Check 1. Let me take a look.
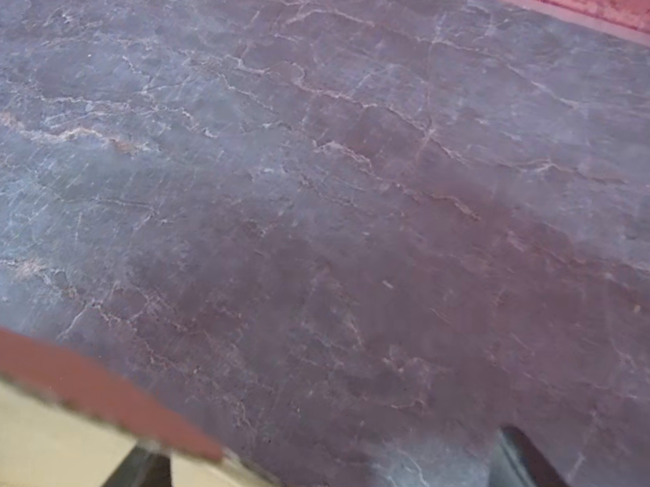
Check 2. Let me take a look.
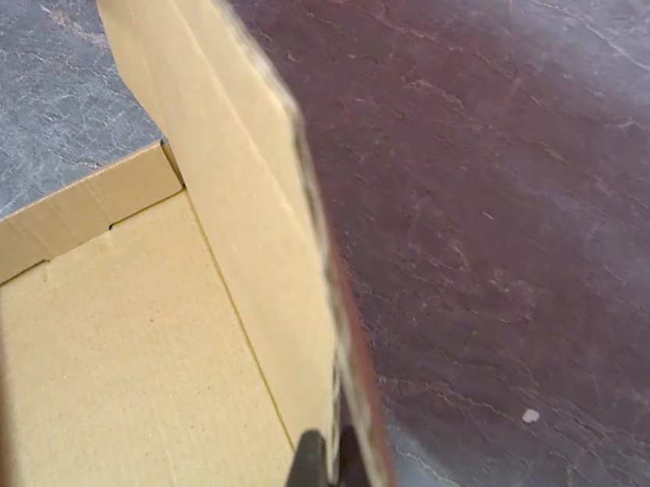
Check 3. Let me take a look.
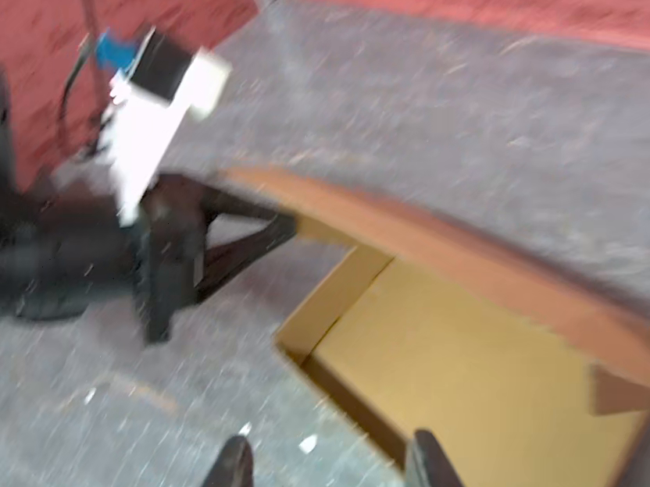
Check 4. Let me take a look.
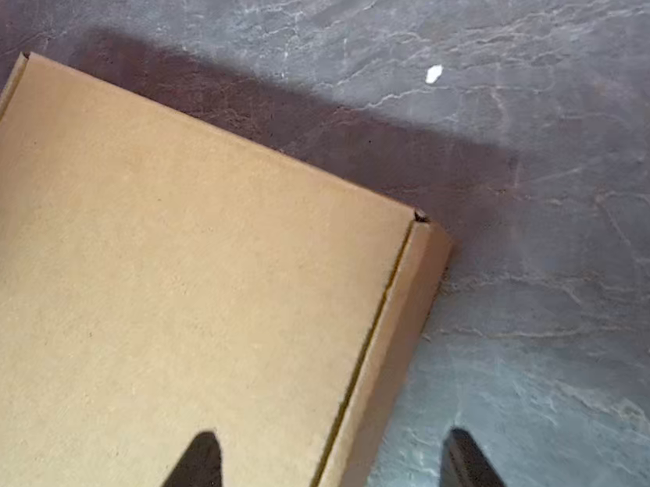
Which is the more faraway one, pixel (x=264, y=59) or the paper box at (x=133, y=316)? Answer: pixel (x=264, y=59)
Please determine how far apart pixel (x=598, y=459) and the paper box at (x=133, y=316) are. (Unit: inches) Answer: 5.8
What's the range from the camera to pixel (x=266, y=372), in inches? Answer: 5.8
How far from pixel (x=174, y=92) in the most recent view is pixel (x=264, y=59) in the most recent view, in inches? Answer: 1.9
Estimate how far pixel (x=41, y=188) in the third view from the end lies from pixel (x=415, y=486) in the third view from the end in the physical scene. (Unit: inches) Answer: 10.8
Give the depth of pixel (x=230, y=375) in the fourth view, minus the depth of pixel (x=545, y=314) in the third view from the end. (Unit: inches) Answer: -4.9
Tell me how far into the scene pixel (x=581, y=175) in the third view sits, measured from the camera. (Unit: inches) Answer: 17.3
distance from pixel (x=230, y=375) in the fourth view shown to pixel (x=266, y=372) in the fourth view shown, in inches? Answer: 0.5
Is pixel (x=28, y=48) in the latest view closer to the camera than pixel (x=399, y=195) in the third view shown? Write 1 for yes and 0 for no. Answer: 1
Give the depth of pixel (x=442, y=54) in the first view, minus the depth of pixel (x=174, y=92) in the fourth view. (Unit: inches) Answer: 4.1
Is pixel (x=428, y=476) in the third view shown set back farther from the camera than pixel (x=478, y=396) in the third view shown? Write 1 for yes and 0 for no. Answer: 0
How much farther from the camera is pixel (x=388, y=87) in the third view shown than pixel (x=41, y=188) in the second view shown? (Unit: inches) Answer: 10.0
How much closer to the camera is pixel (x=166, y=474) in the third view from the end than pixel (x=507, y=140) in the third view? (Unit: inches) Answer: 9.2
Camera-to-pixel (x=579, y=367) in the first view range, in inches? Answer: 9.4
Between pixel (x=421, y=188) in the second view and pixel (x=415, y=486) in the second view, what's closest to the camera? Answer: pixel (x=415, y=486) in the second view
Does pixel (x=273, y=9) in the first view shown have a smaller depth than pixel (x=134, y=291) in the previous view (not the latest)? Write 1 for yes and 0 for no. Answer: 0
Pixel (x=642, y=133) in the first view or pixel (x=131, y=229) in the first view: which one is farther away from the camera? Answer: pixel (x=131, y=229) in the first view
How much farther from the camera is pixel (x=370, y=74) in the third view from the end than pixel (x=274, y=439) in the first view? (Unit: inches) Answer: 3.7
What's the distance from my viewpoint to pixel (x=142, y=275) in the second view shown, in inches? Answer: 11.6
